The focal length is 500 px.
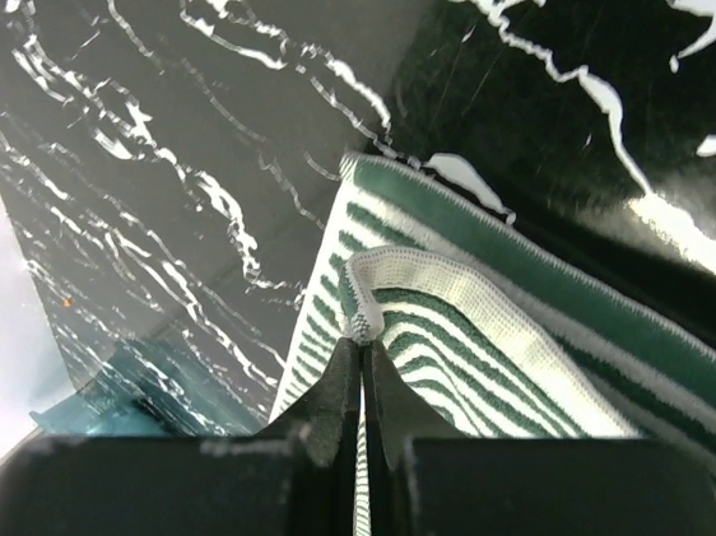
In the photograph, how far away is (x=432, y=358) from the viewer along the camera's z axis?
0.195 m

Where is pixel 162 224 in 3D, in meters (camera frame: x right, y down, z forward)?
(-0.109, -0.024, 0.282)

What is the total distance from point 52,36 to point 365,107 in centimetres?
16.6

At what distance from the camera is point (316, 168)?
0.182 metres

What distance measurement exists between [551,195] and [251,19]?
10.5 cm

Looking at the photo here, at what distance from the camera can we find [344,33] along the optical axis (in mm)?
141

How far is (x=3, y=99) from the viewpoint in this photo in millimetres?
298

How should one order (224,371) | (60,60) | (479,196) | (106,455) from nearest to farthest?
(106,455) → (479,196) → (60,60) → (224,371)

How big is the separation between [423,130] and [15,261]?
513 millimetres

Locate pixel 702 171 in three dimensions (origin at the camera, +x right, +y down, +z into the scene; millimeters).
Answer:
(77, -22, 110)

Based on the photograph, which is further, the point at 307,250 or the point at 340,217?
the point at 307,250

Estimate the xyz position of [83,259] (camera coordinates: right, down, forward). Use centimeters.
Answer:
(-22.1, -0.7, 40.4)

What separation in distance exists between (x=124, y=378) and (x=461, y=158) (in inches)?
22.90

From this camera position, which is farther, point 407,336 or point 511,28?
point 407,336

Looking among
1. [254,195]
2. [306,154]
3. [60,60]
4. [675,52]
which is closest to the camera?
[675,52]

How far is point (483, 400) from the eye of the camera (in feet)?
0.624

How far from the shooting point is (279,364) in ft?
1.025

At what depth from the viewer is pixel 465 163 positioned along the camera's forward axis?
145 mm

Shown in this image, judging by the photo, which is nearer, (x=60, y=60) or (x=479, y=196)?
(x=479, y=196)

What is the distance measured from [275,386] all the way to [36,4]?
24.2 centimetres

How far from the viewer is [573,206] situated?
13.3 centimetres

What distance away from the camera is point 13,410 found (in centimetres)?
76.5
